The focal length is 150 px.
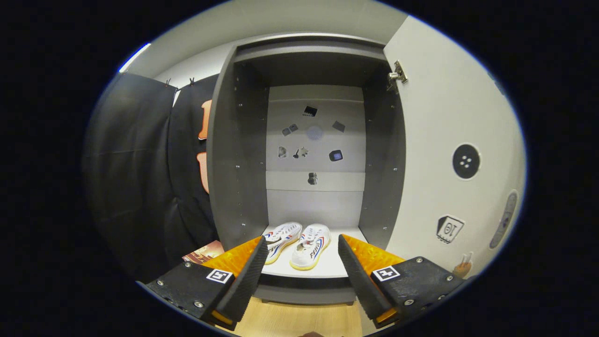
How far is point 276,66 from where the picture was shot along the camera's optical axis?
0.315 m

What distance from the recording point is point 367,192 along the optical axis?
0.452 meters

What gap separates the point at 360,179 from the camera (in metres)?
0.482

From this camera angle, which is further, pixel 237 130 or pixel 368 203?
pixel 368 203

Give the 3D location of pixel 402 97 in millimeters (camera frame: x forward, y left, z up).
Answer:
(207, -186, 167)

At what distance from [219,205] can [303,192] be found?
0.302 metres

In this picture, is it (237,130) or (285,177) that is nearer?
(237,130)

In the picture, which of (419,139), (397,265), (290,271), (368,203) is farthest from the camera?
(368,203)

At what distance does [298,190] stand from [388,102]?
400mm

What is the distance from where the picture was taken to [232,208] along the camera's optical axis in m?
0.291

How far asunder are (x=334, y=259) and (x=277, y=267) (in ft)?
0.480

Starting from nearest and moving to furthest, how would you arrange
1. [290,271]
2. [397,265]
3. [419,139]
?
[397,265]
[419,139]
[290,271]

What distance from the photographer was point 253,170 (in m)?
0.403

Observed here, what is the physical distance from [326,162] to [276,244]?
32.0 centimetres

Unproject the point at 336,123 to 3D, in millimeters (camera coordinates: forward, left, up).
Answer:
(474, -109, 194)

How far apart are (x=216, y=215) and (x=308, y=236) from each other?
0.822 feet

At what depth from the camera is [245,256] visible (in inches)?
4.19

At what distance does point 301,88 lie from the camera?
462 mm

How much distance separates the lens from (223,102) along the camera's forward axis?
228 millimetres

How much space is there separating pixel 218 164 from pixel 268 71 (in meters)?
0.344

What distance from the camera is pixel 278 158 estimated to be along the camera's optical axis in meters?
0.499

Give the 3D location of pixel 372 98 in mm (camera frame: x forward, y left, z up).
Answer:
(368, -202, 255)

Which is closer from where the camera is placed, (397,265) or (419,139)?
(397,265)
